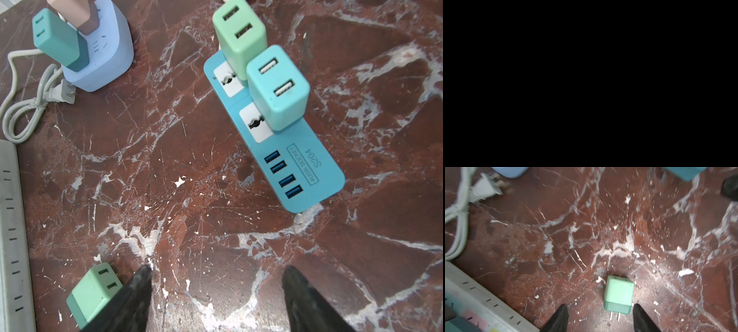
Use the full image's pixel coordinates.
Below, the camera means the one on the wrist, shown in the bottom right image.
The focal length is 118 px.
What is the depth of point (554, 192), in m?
0.203
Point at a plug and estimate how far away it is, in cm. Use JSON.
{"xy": [619, 295], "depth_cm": 17.8}
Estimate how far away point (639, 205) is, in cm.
21.0
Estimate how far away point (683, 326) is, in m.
0.208
